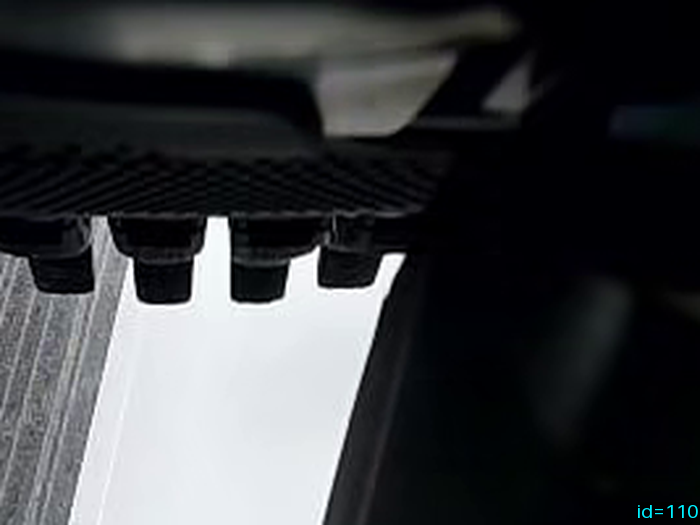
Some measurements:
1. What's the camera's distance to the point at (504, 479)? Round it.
8 centimetres
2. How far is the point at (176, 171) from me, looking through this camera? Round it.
7 centimetres
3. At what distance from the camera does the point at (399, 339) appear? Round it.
9 centimetres
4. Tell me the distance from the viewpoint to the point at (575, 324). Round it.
8 centimetres
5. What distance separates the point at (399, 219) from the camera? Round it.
8 centimetres
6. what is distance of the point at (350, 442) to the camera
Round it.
9 centimetres
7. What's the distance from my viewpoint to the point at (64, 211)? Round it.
8 centimetres
